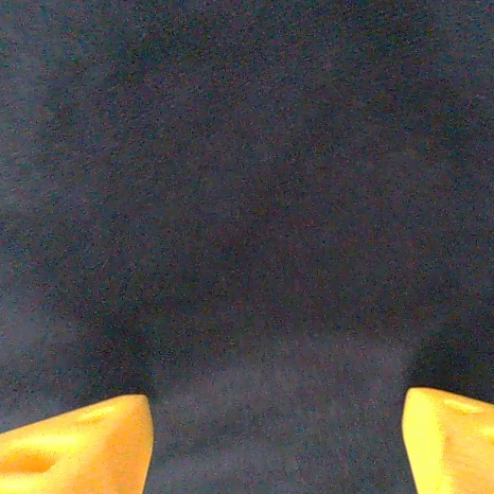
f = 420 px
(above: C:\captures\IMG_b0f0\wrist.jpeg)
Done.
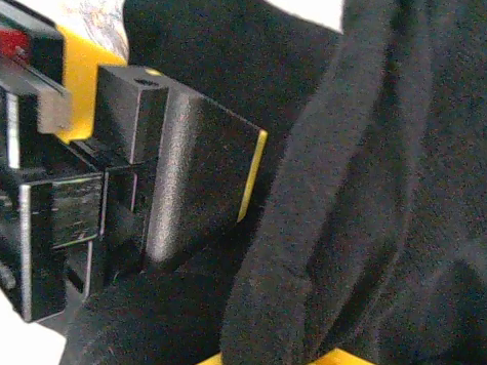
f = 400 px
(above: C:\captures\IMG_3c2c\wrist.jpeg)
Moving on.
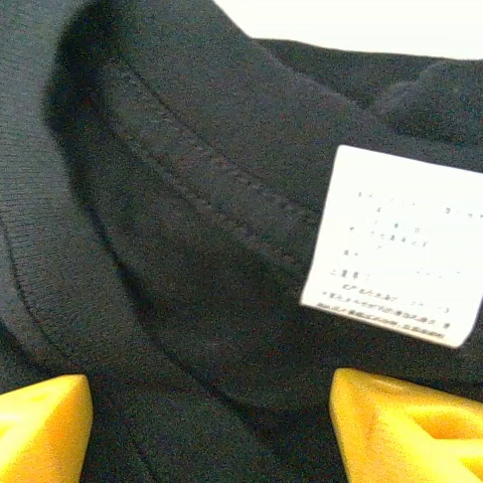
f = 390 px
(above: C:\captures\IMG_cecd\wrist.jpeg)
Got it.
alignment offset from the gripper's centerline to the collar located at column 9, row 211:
Left 43 mm / up 42 mm
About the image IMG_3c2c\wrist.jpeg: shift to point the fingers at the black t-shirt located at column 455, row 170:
Right 40 mm / up 42 mm
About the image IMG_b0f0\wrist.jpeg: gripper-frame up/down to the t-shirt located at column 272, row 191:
Up 47 mm
